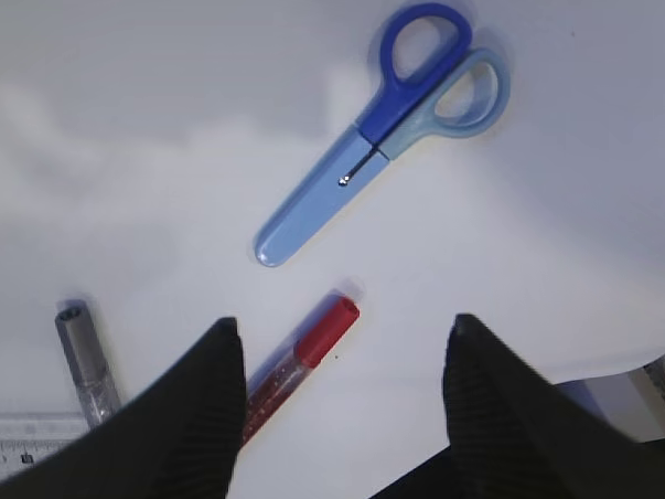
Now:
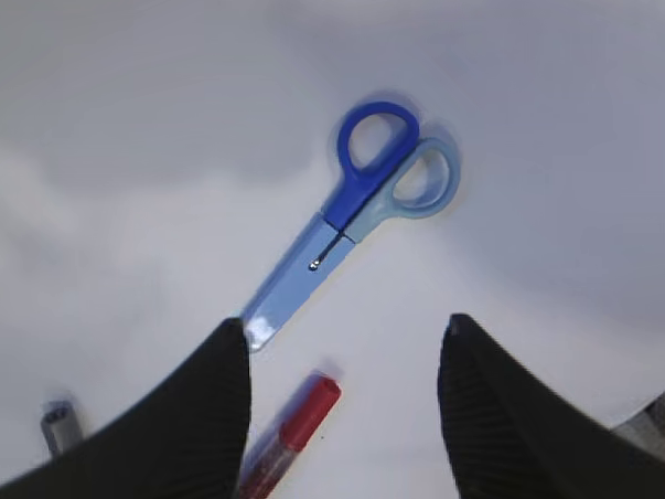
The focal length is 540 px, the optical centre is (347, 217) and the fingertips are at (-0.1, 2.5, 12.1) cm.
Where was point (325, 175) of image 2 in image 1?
[364, 83]
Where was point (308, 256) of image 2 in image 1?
[338, 171]
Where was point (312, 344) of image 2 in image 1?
[335, 263]
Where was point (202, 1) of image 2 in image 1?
out of view
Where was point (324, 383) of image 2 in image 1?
[343, 303]
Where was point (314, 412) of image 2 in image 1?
[330, 332]
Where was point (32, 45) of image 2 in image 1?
out of view
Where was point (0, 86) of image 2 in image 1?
out of view
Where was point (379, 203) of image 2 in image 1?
[419, 119]
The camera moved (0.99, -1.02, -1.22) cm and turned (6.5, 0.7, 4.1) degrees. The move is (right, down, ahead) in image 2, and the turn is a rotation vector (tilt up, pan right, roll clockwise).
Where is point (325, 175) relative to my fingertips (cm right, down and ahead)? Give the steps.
In image 1: (364, 83)
Lens distortion: small
Corrected for the turn = (364, 83) rotated by (-6.5, -0.7, -4.1) degrees = (350, 146)
Shift in y = 146 - 175 = -29 px
Pixels from centre = 146 - 217 = -71 px
Depth = (focal length * move down - pixels from centre * move ahead) / shift = (540 * (-1.02) - (-71) * (-1.22)) / (-29) = (-550.8 - 86.62) / (-29) = -637.42 / (-29) = 22.0 cm
Right of the camera = (x - centre x) * depth / focal length = (325 - 347) * 22.0 / 540 = -0.9 cm
Down from the camera = (y - centre y) * depth / focal length = (175 - 217) * 22.0 / 540 = -1.7 cm
From the fingertips = (right, down, depth) - fingertips = (-0.9, -1.7, 22.0) - (-0.1, 2.5, 12.1) = (-0.8, -4.2, 9.9) cm
Would closing now pinch that exact spot? no
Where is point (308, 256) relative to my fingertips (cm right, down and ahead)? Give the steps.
In image 1: (338, 171)
Lens distortion: small
Corrected for the turn = (338, 171) rotated by (-6.5, -0.7, -4.1) degrees = (330, 233)
Shift in y = 233 - 256 = -23 px
Pixels from centre = 233 - 217 = 16 px
Depth = (focal length * move down - pixels from centre * move ahead) / shift = (540 * (-1.02) - 16 * (-1.22)) / (-23) = (-550.8 - (-19.52)) / (-23) = -531.28 / (-23) = 23.1 cm
Right of the camera = (x - centre x) * depth / focal length = (308 - 347) * 23.1 / 540 = -1.7 cm
Down from the camera = (y - centre y) * depth / focal length = (256 - 217) * 23.1 / 540 = 1.7 cm
From the fingertips = (right, down, depth) - fingertips = (-1.7, 1.7, 23.1) - (-0.1, 2.5, 12.1) = (-1.6, -0.8, 11.0) cm
Would closing now pinch that exact spot? no
